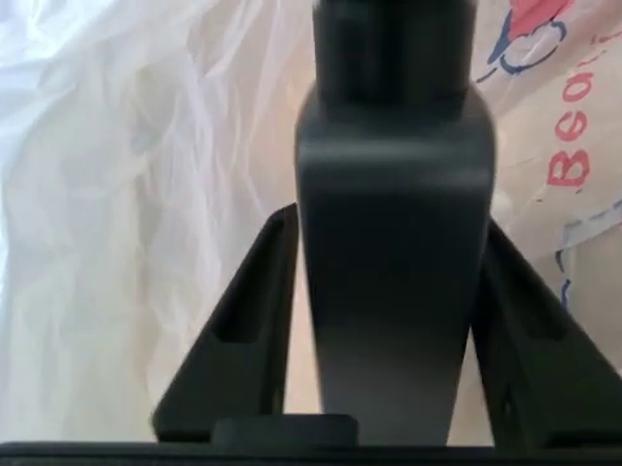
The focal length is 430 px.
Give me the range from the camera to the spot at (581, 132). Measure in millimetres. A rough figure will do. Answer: 144
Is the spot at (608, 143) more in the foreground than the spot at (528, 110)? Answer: Yes
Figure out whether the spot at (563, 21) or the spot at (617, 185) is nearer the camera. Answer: spot at (617, 185)
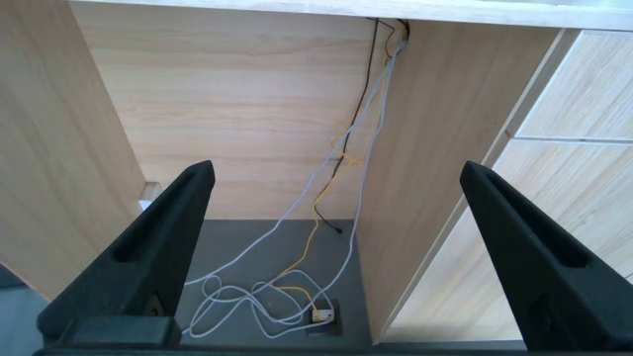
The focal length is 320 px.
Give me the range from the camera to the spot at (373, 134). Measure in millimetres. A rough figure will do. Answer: 977
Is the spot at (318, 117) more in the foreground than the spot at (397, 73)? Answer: No
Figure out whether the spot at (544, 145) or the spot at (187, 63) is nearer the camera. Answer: spot at (544, 145)
